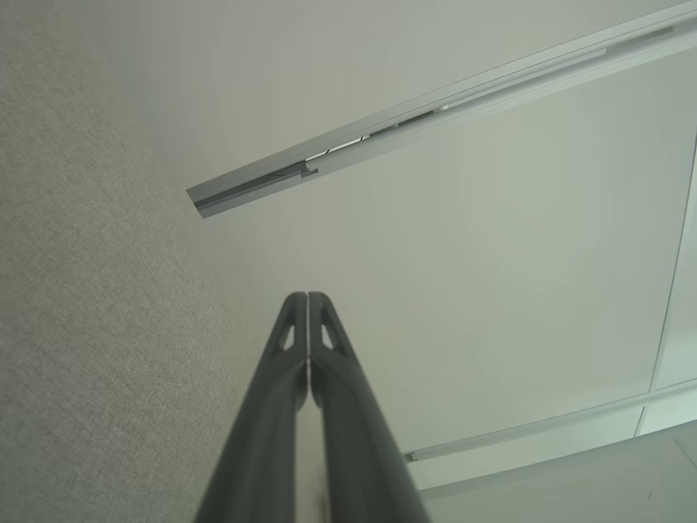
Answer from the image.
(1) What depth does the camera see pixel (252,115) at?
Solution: 628 millimetres
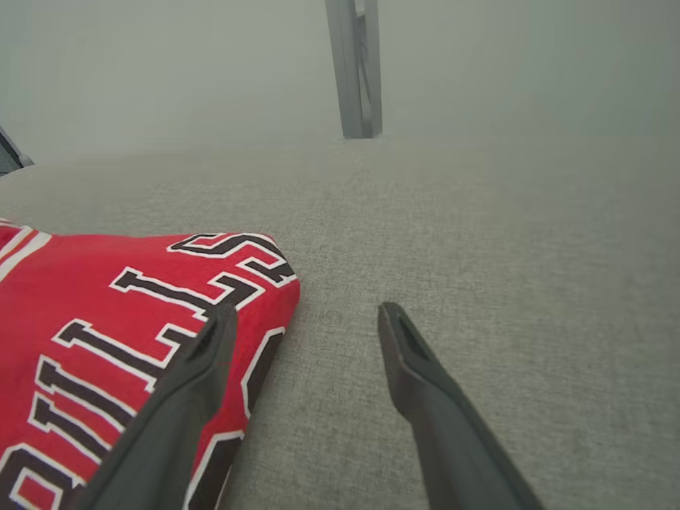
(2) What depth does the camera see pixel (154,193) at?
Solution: 329 millimetres
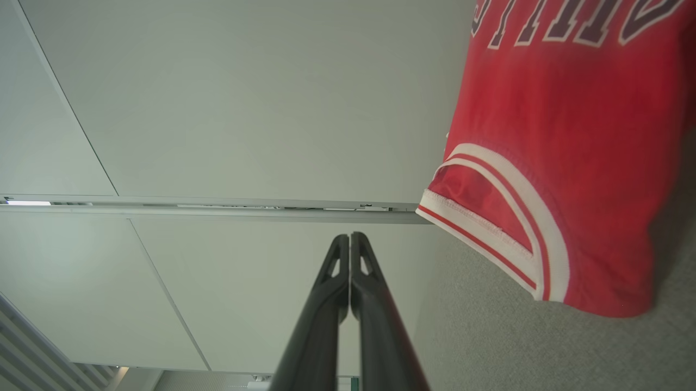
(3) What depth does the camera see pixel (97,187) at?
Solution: 770 millimetres
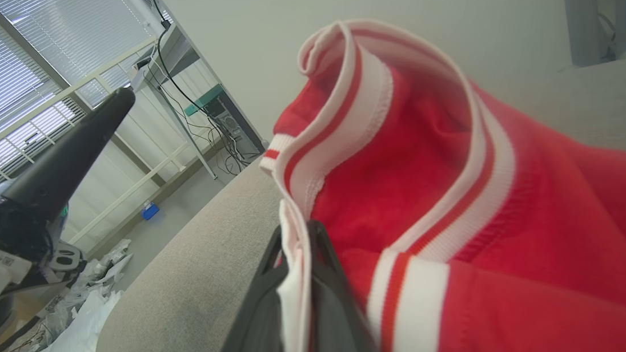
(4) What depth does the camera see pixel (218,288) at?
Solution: 284 millimetres
